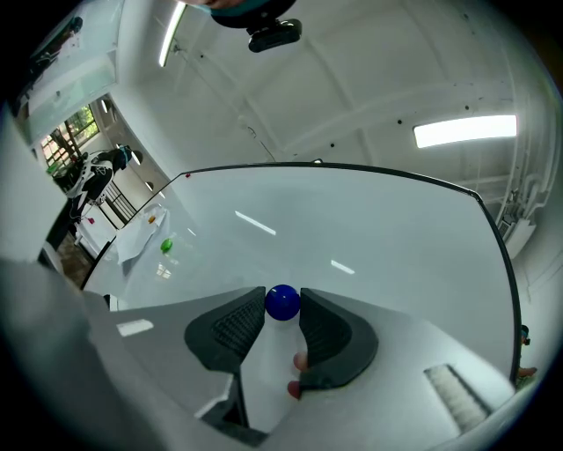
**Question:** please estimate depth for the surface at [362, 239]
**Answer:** 0.141 metres

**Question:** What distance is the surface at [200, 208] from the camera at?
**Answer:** 0.286 metres

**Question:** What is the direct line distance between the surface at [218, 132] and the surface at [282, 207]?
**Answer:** 2.564 metres

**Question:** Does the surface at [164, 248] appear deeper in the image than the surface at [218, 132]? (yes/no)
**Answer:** no

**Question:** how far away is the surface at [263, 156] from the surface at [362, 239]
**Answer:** 2.190 metres

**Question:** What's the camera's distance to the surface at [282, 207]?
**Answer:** 0.213 metres

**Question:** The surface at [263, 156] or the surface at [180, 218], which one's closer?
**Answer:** the surface at [180, 218]

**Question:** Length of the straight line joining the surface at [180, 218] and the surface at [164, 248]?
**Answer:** 0.101 metres

